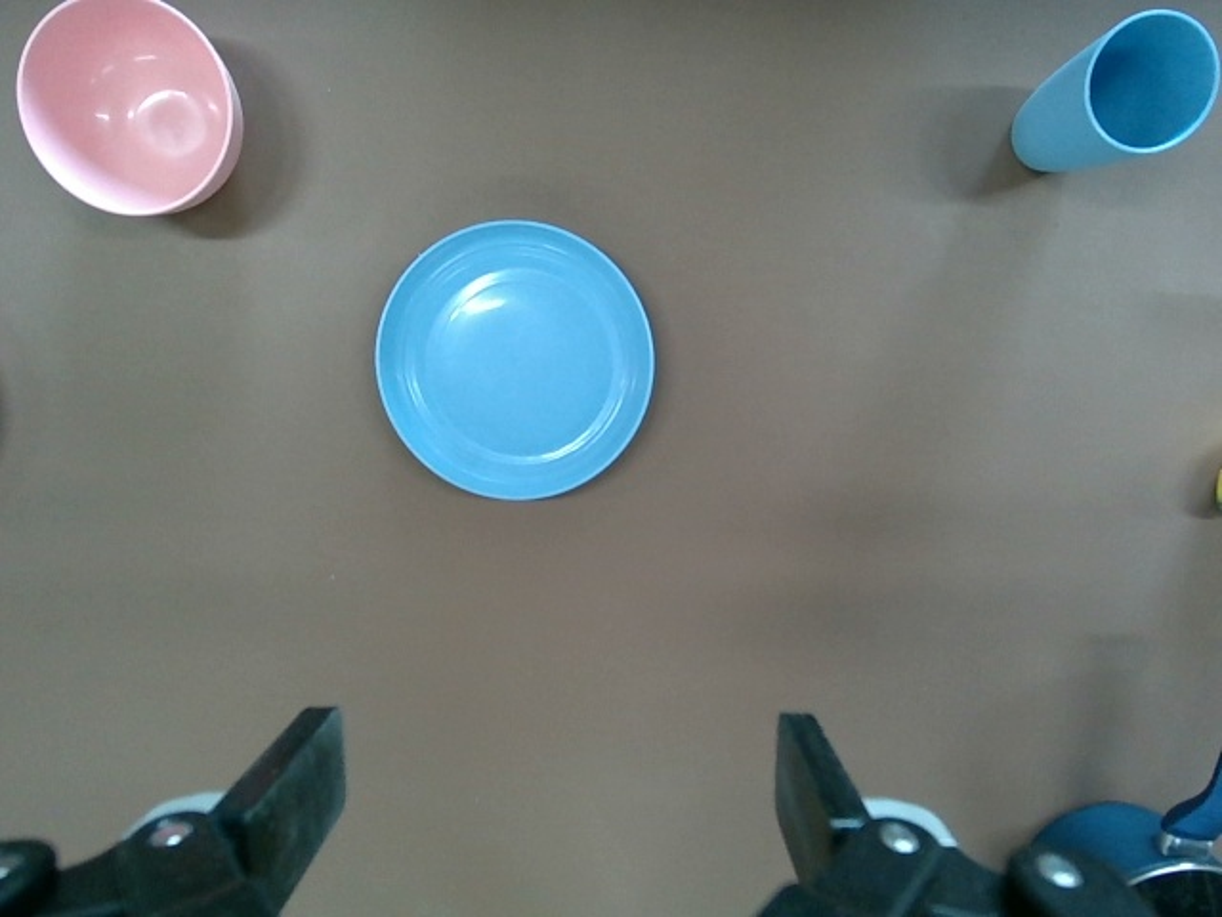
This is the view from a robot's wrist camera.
> In this image, is the blue plate at column 516, row 342 narrower than 12 centimeters? (Y/N)
N
> How far is the blue plate at column 516, row 342 from where the picture was taken?
approx. 54.6 centimeters
